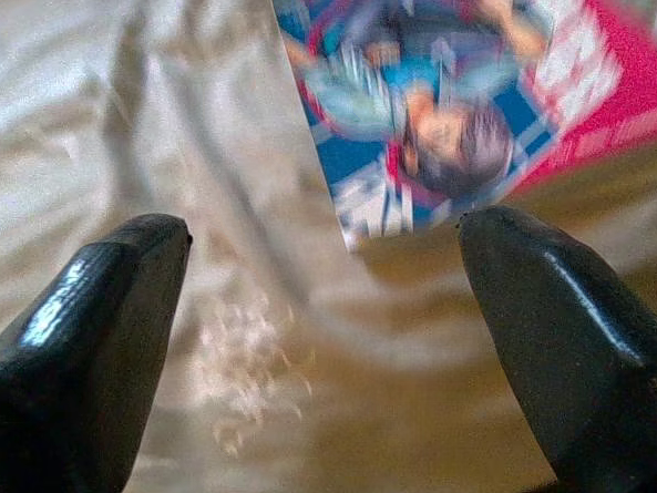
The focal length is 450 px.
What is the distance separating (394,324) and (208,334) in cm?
7.5

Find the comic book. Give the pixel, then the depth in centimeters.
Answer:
(461, 103), 18.2 centimeters

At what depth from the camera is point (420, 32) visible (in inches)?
8.18

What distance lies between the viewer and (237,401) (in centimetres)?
16.4

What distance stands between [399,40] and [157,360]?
7.41 inches

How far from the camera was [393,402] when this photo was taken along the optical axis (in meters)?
0.154

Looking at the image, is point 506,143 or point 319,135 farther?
point 319,135

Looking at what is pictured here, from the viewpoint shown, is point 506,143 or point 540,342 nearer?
point 540,342

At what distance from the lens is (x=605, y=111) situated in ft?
0.520

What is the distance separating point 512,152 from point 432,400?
0.094 metres

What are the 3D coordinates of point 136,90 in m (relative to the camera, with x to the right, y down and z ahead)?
(-0.120, -0.097, 0.271)

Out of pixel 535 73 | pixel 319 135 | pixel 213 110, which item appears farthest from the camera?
pixel 213 110

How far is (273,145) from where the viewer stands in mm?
211

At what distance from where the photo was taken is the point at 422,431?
15.5 centimetres

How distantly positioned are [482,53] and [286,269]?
126 mm

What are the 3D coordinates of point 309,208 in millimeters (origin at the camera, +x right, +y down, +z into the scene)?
(-9, -16, 187)

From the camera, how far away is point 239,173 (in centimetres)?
21.0

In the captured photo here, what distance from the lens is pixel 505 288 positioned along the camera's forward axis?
0.273 feet
